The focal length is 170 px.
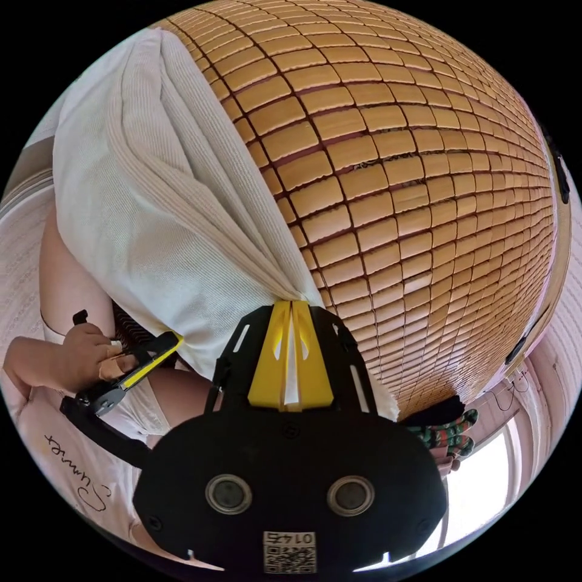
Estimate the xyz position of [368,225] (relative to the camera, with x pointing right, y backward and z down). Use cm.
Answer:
(6.4, -12.4, -5.8)

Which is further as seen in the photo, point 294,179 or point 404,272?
point 404,272

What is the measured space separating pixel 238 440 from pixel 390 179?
0.18 m

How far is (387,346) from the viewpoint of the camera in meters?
0.20

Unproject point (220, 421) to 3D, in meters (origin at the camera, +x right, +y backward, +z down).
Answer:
(-0.024, -0.044, 0.042)

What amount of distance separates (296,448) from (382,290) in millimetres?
160

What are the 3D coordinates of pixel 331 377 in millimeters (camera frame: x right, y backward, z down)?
(17, -66, 35)

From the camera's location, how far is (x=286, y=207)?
116mm

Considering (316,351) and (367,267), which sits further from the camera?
(367,267)

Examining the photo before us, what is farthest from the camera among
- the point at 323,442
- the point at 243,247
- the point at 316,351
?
the point at 243,247

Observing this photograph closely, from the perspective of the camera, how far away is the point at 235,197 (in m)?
0.10

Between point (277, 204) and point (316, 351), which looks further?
point (277, 204)

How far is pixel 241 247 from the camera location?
0.11m

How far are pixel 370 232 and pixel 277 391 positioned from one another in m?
0.13

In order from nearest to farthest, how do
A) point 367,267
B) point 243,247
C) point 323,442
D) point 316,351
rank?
point 323,442 < point 316,351 < point 243,247 < point 367,267

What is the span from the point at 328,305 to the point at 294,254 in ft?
0.23

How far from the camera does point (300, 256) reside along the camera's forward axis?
12.4cm

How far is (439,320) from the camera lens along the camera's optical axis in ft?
0.60

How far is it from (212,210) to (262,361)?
9.2 cm

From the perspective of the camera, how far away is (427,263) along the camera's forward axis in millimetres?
140

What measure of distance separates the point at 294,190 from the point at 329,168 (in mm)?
31

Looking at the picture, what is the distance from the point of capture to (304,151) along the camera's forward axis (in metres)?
0.09

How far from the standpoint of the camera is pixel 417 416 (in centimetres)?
39.1
